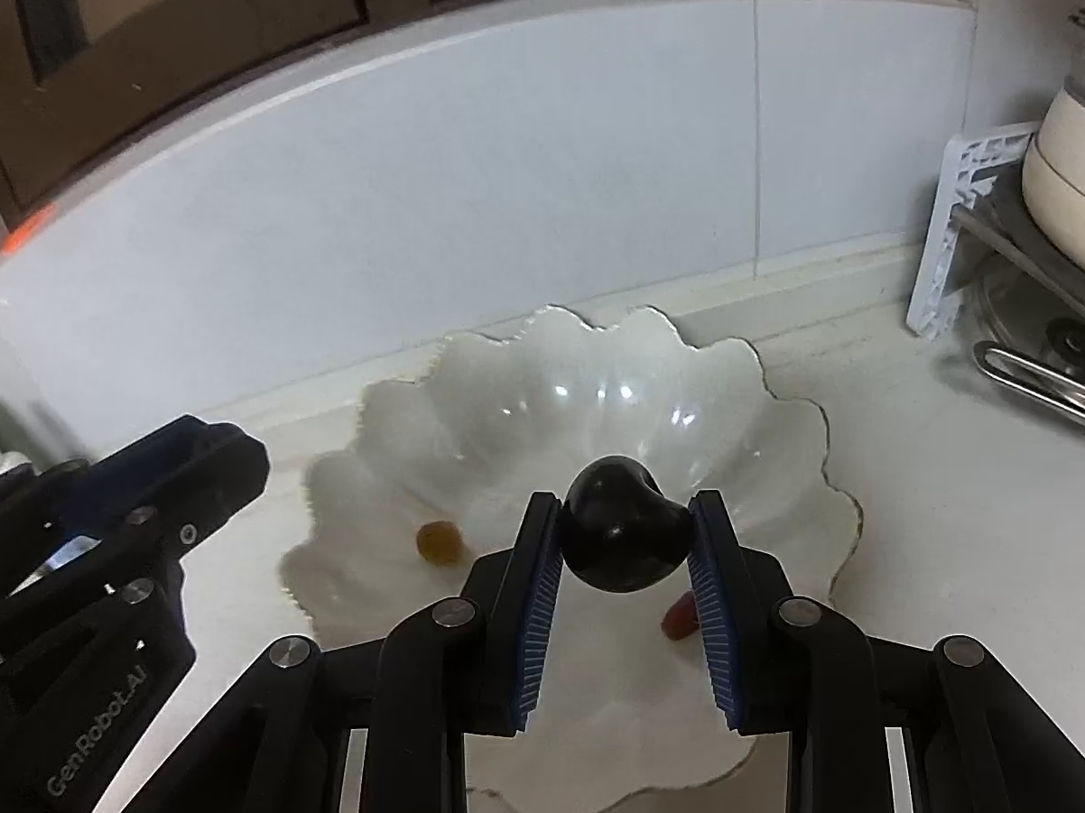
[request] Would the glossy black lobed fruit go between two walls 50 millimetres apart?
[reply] Yes.
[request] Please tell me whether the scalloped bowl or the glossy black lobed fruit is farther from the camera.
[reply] The scalloped bowl.
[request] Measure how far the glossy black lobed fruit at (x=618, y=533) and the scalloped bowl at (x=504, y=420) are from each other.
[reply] 251 millimetres.
